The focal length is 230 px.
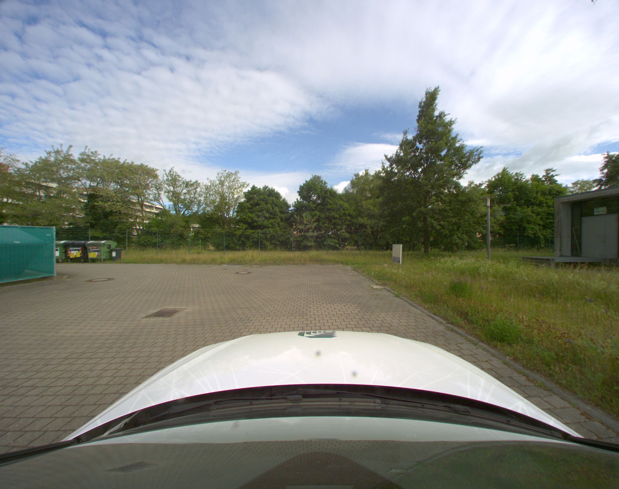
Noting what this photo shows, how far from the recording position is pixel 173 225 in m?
33.6

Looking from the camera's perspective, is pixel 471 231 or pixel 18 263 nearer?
pixel 18 263

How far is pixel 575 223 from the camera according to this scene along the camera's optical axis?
15971mm

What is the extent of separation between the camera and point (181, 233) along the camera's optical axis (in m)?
34.8

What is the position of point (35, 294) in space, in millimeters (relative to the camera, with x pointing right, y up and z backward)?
(-8209, -1510, -6838)

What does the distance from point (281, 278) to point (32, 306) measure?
7033 mm

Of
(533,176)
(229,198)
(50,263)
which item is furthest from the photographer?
(533,176)

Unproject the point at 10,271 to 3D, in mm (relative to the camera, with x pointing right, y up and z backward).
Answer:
(-9844, -894, -7517)

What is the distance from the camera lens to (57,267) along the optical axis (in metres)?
8.93

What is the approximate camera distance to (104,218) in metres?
33.7

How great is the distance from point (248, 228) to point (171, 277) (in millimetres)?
23136

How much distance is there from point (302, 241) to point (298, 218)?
132 inches

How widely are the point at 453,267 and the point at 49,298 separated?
13643 mm

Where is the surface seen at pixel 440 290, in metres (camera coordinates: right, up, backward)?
(3.18, -1.18, -5.84)

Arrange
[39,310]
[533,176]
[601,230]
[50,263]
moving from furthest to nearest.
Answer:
1. [533,176]
2. [601,230]
3. [50,263]
4. [39,310]

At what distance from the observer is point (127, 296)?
6916 millimetres

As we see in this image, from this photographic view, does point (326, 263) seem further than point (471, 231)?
No

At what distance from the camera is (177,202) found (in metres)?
32.9

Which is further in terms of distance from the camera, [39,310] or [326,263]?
[326,263]

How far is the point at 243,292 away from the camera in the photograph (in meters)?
7.54

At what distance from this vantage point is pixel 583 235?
600 inches

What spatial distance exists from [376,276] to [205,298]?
6.07 m

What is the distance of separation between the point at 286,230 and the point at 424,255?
21467 millimetres
